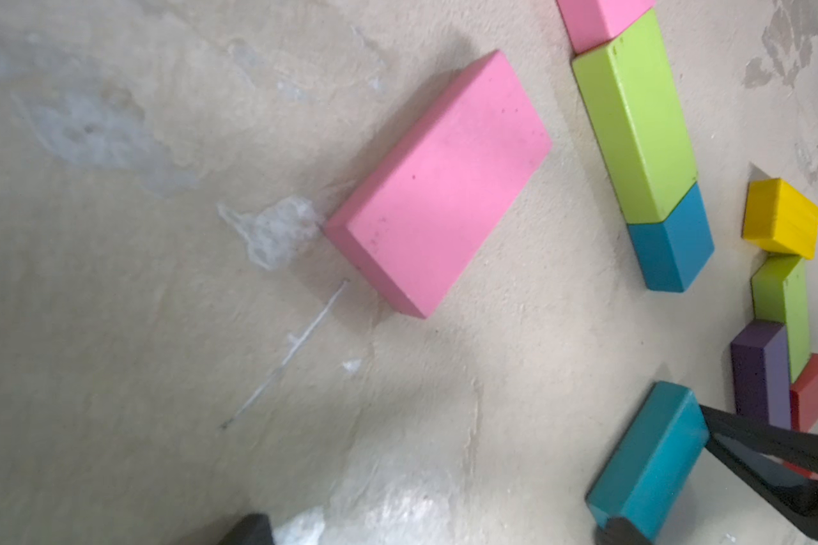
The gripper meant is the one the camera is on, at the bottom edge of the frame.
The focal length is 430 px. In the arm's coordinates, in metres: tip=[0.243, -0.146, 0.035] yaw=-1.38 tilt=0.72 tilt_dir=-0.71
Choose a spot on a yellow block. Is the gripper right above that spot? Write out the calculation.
Yellow block: pixel (779, 219)
Going straight down, the gripper lands at: (398, 499)
Offset right in the image: about 0.201 m
Offset up in the image: about 0.078 m
Image right, in the arm's axes = (cos(yaw), sin(yaw)) = (cos(-1.38), sin(-1.38)) = (0.190, -0.982)
Image up, in the arm's axes = (-sin(yaw), cos(yaw)) = (0.982, 0.190)
Move = offset right * image right + offset up * image up = 0.201 * (0.190, -0.982) + 0.078 * (0.982, 0.190) = (0.115, -0.183) m
Target = tip + move = (0.243, -0.146) + (0.115, -0.183) = (0.358, -0.329) m
Length of the move = sqrt(0.115^2 + (-0.183)^2) = 0.216 m
Lined up (within 0.02 m)? 0.216 >= 0.02, so no
